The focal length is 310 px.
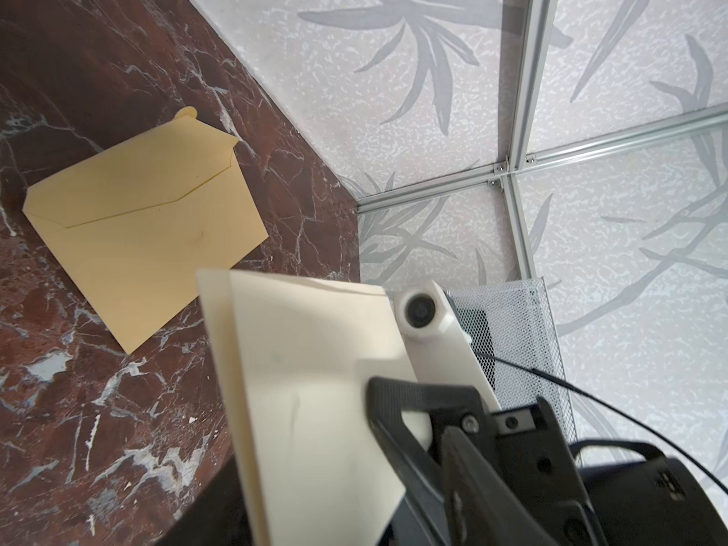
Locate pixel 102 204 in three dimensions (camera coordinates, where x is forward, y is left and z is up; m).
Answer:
(0.226, 0.199, 0.048)

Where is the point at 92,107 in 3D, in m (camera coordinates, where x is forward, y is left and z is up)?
(0.229, 0.210, 0.120)

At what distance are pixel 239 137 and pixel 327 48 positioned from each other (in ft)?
0.644

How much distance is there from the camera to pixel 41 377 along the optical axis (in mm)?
182

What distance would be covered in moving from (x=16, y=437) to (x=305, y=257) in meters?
0.373

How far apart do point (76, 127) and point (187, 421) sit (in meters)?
0.237

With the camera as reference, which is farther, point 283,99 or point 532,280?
point 532,280

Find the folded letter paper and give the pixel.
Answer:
(313, 401)

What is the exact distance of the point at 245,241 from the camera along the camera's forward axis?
1.216 ft

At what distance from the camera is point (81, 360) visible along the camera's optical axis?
202mm

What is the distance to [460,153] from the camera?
70.7cm

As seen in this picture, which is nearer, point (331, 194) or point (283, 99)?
point (283, 99)

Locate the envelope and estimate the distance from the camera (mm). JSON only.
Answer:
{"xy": [147, 237], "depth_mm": 256}

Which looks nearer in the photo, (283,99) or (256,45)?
(256,45)

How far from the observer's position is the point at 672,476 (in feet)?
0.493

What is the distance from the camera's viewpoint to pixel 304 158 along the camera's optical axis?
552 millimetres

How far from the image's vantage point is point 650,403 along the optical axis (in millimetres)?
578

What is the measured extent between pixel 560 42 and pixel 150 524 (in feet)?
2.388

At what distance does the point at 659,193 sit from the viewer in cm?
64.4
